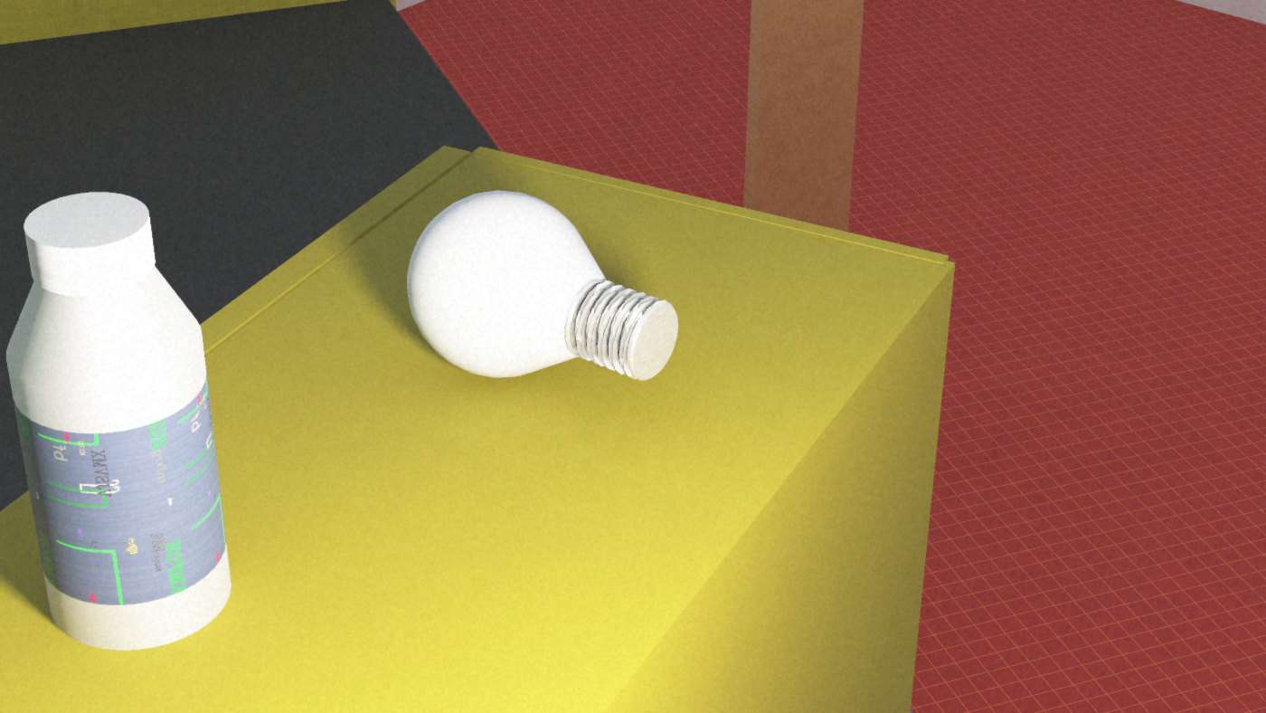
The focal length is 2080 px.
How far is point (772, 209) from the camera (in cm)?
263.1
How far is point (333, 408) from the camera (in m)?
0.65
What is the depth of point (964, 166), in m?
3.51
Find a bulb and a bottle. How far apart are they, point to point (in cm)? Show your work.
Bulb: at (527, 294), depth ≈ 63.0 cm
Bottle: at (116, 431), depth ≈ 51.4 cm
Offset in the image plane ≈ 10.3 cm
Depth offset = 63.0 - 51.4 = 11.6 cm
Straight-line distance = sqrt(offset in the image plane^2 + depth offset^2) = sqrt(10.3^2 + 11.6^2) = 15.5 cm
